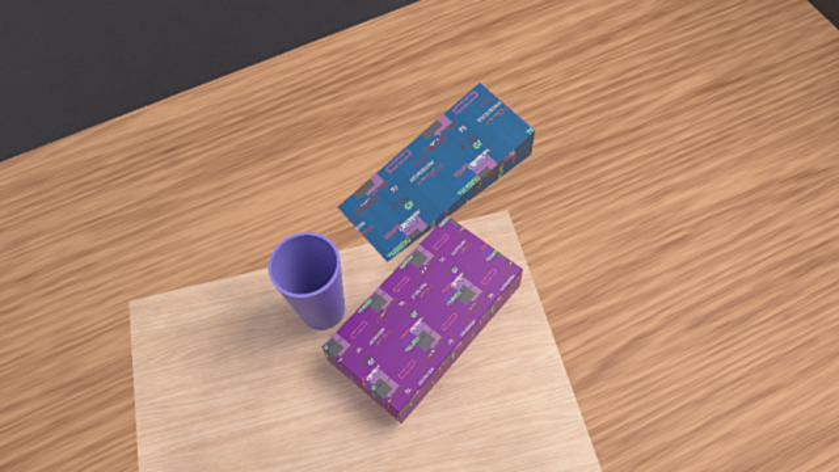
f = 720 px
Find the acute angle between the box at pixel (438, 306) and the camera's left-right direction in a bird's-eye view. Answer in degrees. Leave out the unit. 49
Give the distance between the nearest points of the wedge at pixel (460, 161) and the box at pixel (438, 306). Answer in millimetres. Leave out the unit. 16
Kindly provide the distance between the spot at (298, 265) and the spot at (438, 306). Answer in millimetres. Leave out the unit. 144
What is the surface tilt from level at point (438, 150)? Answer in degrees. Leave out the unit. 12
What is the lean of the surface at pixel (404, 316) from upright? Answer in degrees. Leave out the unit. 90
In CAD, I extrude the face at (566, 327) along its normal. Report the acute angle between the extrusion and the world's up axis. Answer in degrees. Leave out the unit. 0
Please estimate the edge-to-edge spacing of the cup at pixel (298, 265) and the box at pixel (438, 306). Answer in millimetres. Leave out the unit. 16
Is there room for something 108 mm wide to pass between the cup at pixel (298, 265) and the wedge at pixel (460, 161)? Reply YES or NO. NO
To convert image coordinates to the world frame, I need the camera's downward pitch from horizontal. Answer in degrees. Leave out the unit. 61
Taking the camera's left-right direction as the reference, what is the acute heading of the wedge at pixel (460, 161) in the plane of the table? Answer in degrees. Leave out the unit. 40
